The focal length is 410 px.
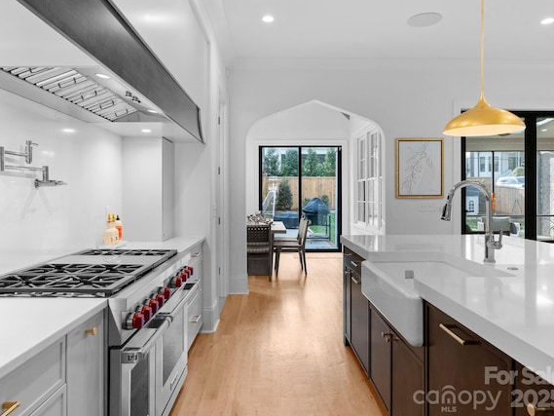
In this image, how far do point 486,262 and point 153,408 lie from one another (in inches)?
64.9

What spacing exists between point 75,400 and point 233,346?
2.06 m

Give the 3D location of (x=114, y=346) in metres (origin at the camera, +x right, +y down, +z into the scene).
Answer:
(-0.59, 0.50, 1.47)

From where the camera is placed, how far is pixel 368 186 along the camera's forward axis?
21.4 feet

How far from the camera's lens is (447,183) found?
16.5ft

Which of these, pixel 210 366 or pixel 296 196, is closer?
pixel 210 366

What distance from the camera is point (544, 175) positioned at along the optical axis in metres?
5.20

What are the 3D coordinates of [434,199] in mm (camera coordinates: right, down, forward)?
(1933, -108, 5020)

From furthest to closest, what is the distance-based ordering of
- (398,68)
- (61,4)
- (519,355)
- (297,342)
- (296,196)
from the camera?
(296,196)
(398,68)
(297,342)
(61,4)
(519,355)

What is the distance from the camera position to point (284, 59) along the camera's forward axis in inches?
192

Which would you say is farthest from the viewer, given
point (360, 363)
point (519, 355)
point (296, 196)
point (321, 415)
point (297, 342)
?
point (296, 196)

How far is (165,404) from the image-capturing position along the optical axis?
2038 millimetres

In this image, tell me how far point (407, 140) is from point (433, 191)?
70 centimetres

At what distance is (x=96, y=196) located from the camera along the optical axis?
8.99 ft

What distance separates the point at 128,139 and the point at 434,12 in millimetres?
2946

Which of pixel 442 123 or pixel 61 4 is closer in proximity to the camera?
pixel 61 4

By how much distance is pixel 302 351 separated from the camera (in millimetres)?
3149

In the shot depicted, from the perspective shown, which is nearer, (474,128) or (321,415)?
(321,415)

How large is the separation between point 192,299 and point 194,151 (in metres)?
1.39

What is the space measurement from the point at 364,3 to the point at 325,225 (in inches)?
216

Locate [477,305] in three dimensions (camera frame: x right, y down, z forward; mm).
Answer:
(575, 279, 1176)

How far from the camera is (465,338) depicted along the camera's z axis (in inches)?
47.6

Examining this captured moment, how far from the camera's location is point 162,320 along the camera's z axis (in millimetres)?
1814
